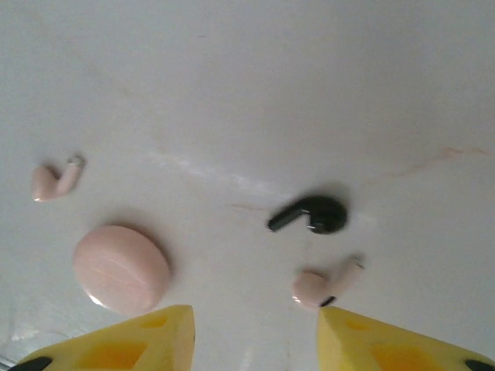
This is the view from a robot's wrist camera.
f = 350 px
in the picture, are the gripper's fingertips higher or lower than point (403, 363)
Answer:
Higher.
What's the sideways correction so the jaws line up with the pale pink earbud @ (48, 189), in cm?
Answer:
10 cm left.
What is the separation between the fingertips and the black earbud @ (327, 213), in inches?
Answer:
2 in.
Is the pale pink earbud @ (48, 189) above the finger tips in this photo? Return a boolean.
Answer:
True.
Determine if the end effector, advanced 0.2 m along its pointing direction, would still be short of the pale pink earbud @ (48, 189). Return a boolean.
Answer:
False
